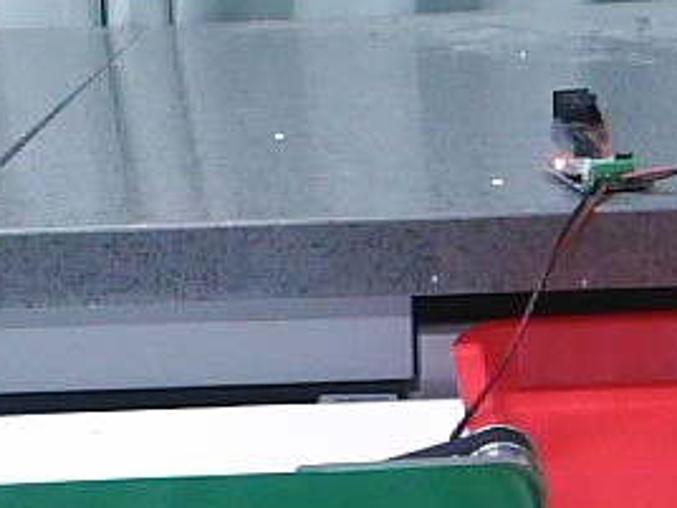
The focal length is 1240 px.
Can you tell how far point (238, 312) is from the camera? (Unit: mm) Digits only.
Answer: 593
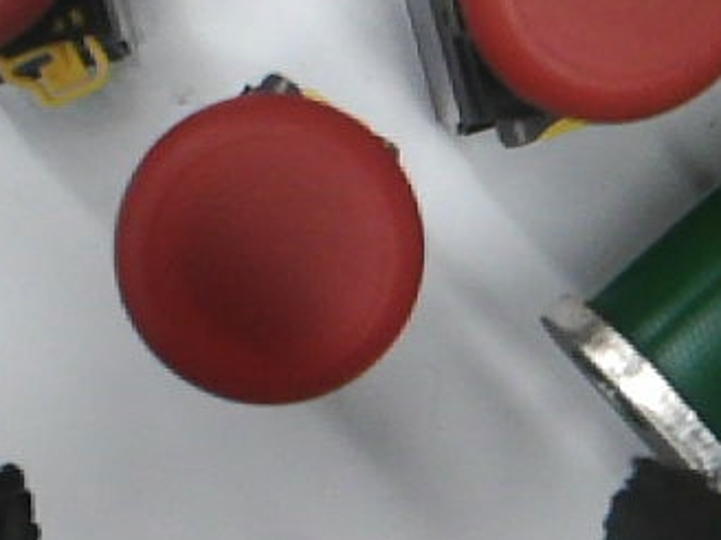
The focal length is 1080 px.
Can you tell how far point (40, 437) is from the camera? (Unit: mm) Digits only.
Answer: 206
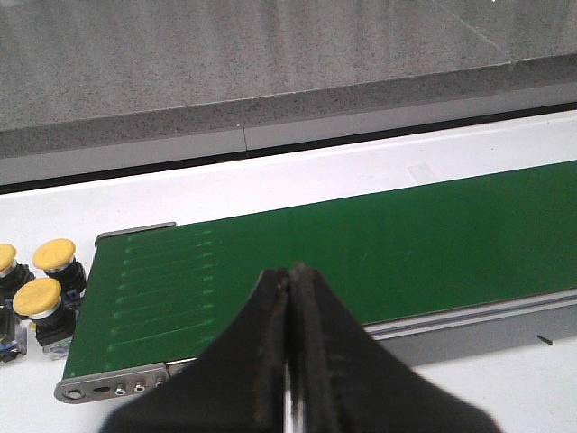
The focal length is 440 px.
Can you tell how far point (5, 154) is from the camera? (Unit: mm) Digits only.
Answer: 590
